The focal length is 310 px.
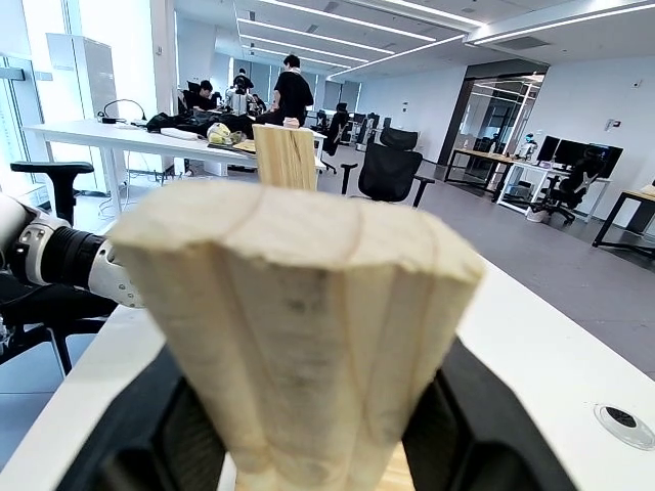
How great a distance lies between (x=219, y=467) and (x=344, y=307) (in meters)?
0.053

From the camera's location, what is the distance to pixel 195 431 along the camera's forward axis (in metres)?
0.062

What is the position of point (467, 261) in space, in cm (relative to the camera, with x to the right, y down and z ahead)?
(2.3, -0.2, 5.0)

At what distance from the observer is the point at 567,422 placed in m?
0.289

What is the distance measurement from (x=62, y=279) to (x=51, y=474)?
17.3cm

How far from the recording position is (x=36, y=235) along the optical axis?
0.287 m

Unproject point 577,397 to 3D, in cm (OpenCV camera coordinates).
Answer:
(26.2, 12.6, 31.7)

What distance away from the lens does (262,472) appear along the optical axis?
7.7 cm

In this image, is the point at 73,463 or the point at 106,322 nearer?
the point at 73,463

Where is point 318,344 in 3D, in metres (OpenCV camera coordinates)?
(-0.001, 0.012, 0.053)

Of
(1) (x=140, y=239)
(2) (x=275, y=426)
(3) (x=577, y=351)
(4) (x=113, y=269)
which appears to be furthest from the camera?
(3) (x=577, y=351)

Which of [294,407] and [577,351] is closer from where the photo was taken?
[294,407]

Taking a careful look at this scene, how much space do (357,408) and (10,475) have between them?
0.939ft

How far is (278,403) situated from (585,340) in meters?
0.495

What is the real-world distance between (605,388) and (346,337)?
423mm

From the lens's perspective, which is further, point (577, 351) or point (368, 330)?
point (577, 351)

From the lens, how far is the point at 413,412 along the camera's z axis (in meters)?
0.067

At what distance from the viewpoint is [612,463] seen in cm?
25.4

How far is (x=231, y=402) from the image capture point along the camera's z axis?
0.061 meters

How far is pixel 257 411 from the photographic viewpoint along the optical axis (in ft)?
0.206

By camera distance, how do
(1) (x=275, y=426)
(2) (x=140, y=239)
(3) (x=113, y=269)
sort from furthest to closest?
(3) (x=113, y=269), (1) (x=275, y=426), (2) (x=140, y=239)

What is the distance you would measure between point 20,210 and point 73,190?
0.811 metres

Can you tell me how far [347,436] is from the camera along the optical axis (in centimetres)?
6.7
